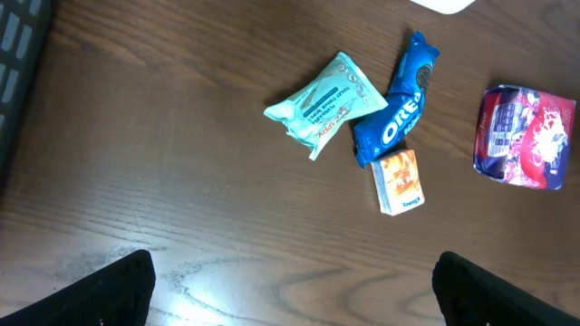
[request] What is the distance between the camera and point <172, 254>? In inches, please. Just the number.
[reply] 12.4
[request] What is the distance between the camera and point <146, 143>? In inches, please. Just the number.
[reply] 11.9
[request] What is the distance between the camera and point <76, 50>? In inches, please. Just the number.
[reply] 11.1
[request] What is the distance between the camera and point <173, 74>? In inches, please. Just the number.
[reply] 12.1
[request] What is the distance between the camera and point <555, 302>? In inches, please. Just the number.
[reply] 19.8
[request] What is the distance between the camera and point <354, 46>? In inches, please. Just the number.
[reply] 14.6
